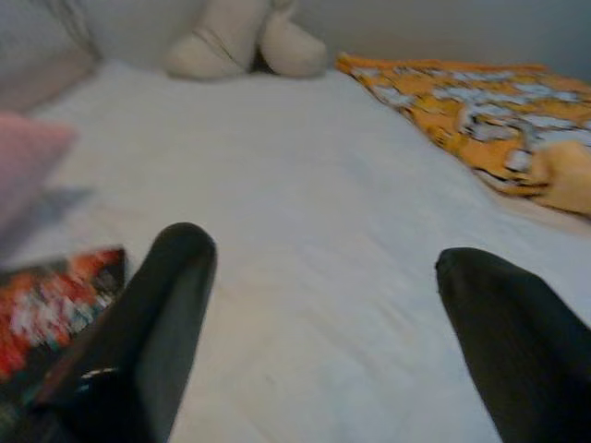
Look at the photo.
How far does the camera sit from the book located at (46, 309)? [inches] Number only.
12.5
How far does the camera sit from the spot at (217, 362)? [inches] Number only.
11.9
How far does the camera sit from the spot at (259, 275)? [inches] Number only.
15.2
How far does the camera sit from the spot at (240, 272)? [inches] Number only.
15.3
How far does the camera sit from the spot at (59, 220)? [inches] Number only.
17.6
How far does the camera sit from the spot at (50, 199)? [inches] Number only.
19.1
